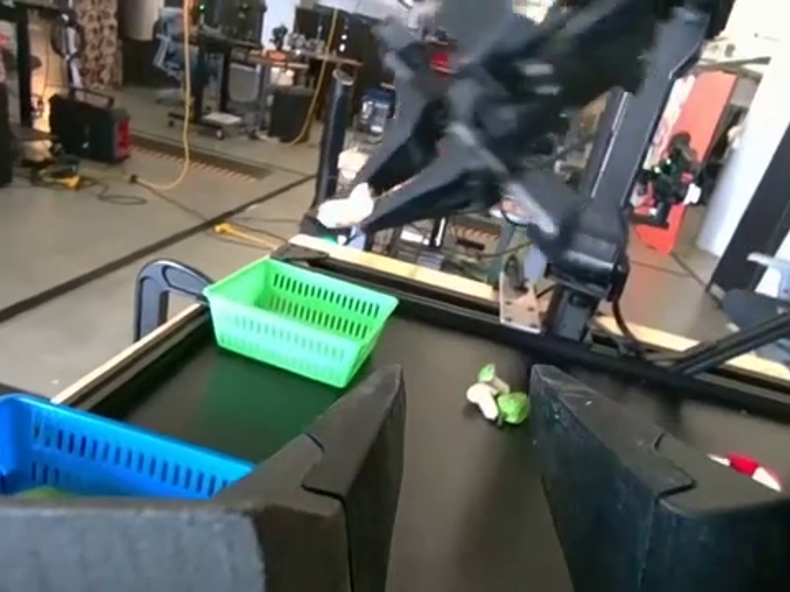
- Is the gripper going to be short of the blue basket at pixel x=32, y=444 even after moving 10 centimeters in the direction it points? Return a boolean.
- True
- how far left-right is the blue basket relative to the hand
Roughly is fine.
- Left by 24 centimeters.
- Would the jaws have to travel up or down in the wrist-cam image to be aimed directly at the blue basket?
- Down.
